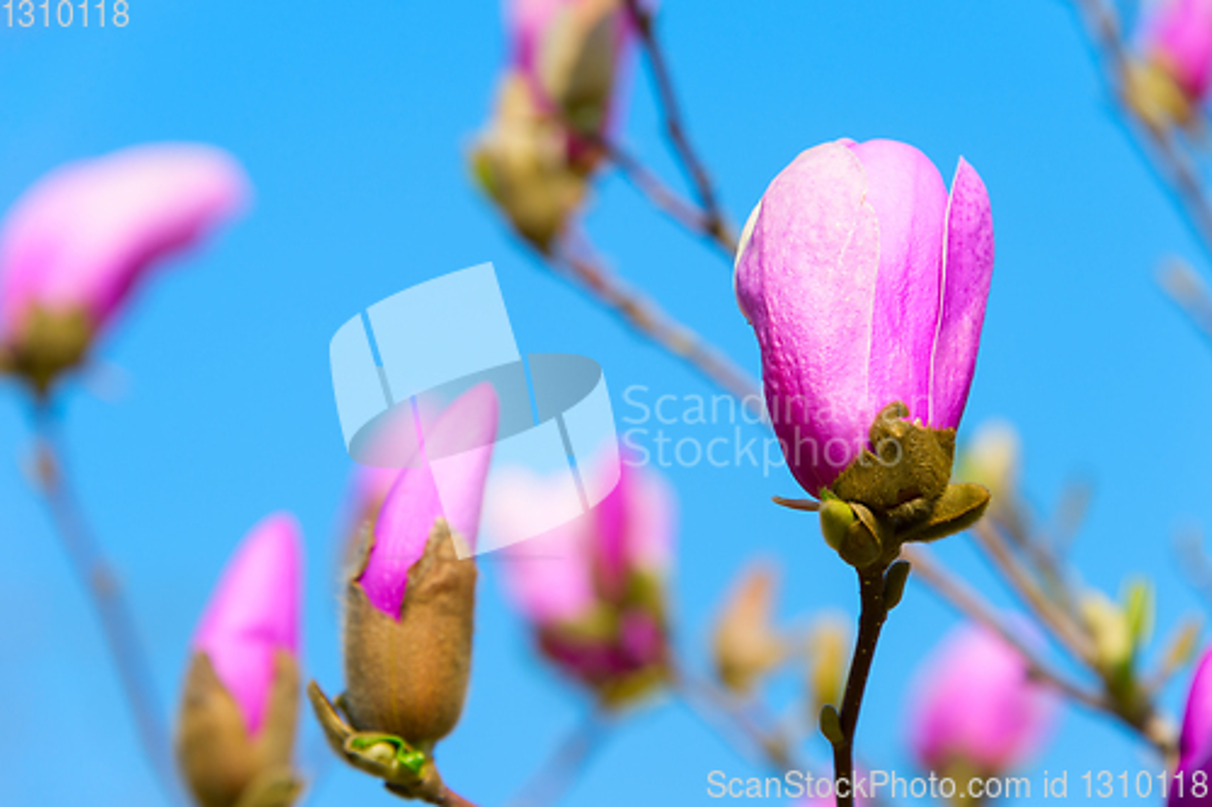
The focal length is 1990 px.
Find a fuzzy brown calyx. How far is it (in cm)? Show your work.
Location: (413, 648)
Edge pixels: (386, 733), (449, 529)
Size in the image = sqrt((449 - 386)**2 + (733 - 529)**2) = 214 px
Real size ~ 3.6 cm
Distance = focal length * real size / size in the image = 1990 * 3.6 / 214 = 33.5 cm
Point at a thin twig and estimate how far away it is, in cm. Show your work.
Location: (1028, 653)
Edge pixels: (902, 553), (1169, 752)
Size in the image = sqrt((1169 - 902)**2 + (752 - 553)**2) = 333 px
Real size ~ 7.3 cm
Distance = focal length * real size / size in the image = 1990 * 7.3 / 333 = 43.6 cm
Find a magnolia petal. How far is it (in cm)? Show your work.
Location: (905, 272)
Edge pixels: (905, 144), (910, 415)
Size in the image = sqrt((910 - 905)**2 + (415 - 144)**2) = 271 px
Real size ~ 3.9 cm
Distance = focal length * real size / size in the image = 1990 * 3.9 / 271 = 28.6 cm
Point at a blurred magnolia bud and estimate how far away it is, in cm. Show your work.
Location: (418, 590)
Edge pixels: (389, 730), (471, 391)
Size in the image = sqrt((471 - 389)**2 + (730 - 391)**2) = 349 px
Real size ~ 5.9 cm
Distance = focal length * real size / size in the image = 1990 * 5.9 / 349 = 33.6 cm
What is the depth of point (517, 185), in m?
0.545
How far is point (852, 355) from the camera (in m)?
0.288
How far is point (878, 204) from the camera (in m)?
0.287
